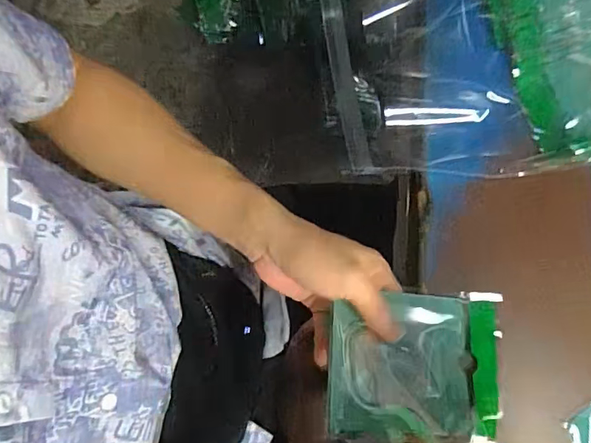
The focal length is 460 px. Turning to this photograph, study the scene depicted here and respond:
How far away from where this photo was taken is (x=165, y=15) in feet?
4.017

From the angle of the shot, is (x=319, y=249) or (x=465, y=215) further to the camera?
(x=465, y=215)

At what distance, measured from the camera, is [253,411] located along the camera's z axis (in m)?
0.521

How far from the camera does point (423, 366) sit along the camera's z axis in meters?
0.343

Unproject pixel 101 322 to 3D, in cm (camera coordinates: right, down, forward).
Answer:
(-14.2, 7.4, 34.6)

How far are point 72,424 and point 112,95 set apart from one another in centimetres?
24.8

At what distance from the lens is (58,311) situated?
0.993 ft

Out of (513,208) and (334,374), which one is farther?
(513,208)

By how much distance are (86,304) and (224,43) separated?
3.207ft

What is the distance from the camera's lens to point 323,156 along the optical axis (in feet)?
3.759

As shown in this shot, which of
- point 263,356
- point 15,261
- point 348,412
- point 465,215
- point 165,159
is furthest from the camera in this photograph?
point 263,356

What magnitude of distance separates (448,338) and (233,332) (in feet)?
0.850

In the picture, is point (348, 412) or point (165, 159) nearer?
point (348, 412)

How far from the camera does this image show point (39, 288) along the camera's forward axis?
0.917ft

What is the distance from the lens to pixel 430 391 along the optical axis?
13.27 inches

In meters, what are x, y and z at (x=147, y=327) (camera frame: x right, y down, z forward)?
(-0.122, 0.088, 0.389)

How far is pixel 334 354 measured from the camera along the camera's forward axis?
340 mm

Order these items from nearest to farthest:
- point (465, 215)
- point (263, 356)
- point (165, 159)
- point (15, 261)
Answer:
1. point (15, 261)
2. point (165, 159)
3. point (465, 215)
4. point (263, 356)

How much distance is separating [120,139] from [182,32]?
0.919 m

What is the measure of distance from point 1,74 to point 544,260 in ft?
1.399

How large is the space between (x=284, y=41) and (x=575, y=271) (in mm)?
907

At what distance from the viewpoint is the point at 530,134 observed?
1.260 feet

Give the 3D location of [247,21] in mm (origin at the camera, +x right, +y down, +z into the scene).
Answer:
(-114, -484, 1118)
